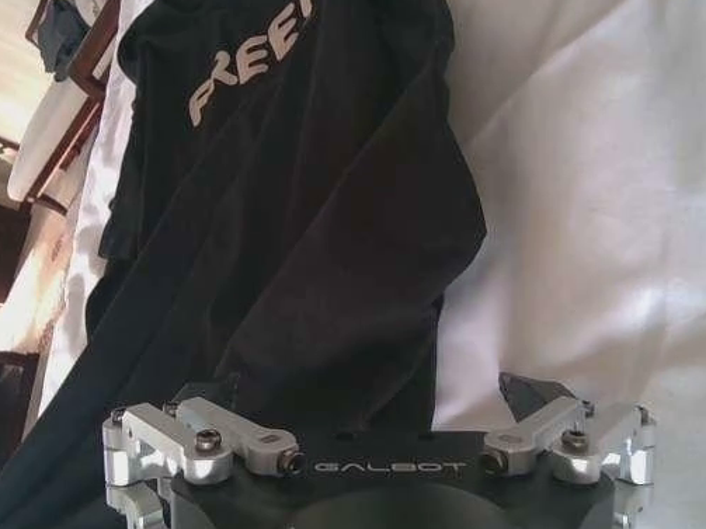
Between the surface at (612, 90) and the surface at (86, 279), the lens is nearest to the surface at (612, 90).
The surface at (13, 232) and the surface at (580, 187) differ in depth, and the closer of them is the surface at (580, 187).
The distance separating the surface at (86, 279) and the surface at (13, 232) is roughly 4822 millimetres.
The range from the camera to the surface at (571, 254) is 211 millimetres.
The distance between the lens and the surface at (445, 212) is 241 millimetres.
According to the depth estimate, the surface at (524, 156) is 239 millimetres from the camera.
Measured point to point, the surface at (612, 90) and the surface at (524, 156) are 42 millimetres apart.
